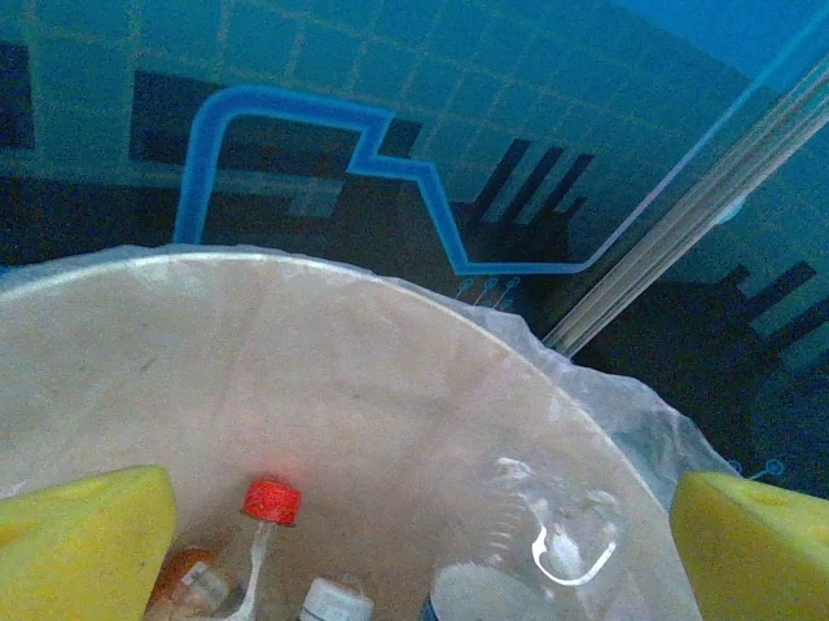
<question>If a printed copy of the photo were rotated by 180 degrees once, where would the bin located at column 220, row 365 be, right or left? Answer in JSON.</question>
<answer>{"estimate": "right"}</answer>
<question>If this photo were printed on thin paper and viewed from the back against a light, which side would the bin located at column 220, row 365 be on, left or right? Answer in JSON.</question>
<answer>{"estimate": "right"}</answer>
